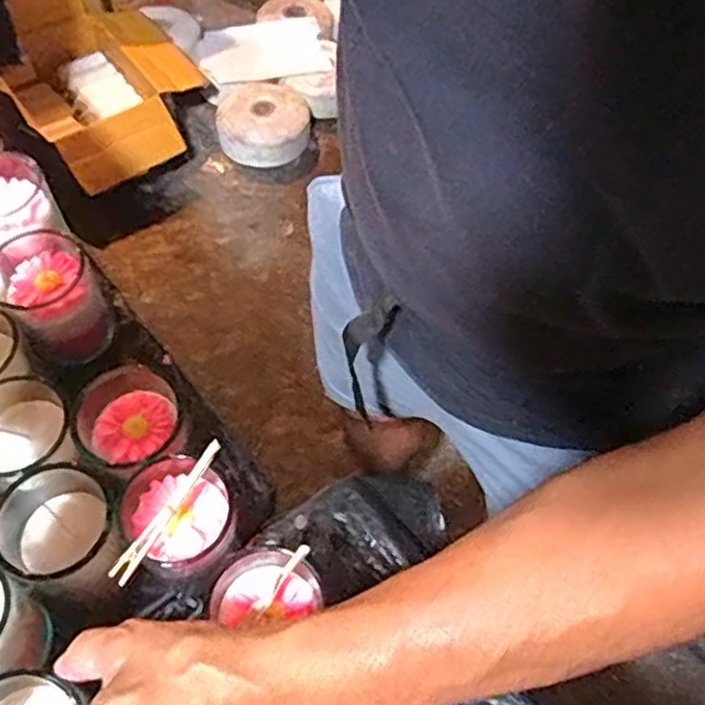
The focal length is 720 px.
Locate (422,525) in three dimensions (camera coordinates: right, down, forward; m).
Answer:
(0.054, 0.134, 0.559)

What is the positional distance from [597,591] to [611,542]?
0.022m

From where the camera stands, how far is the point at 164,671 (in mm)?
334

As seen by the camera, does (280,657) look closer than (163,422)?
Yes

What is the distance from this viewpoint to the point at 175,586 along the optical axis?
1.663 ft

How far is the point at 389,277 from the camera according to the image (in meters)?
0.412

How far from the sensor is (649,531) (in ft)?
1.009

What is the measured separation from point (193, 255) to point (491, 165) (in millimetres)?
1277

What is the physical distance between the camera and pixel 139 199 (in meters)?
1.574

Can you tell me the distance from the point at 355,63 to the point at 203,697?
11.88 inches

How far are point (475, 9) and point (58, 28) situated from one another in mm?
1612

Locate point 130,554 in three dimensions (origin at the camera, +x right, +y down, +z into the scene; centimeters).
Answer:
(-13.1, 11.9, 42.3)

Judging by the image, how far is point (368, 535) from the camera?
533 millimetres

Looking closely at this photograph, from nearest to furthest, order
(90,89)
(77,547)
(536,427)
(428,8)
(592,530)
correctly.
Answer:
(428,8)
(592,530)
(77,547)
(536,427)
(90,89)

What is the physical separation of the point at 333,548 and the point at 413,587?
0.187m

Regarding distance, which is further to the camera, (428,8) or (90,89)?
(90,89)

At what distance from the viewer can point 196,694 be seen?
328mm

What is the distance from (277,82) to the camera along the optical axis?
167.0cm

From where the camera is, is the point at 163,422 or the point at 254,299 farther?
the point at 254,299

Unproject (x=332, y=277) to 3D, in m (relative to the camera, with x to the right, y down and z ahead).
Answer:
(-0.017, -0.064, 0.616)

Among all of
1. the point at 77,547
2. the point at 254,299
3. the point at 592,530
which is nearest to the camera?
the point at 592,530

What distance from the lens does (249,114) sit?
1609 mm

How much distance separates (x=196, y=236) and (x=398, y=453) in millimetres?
769
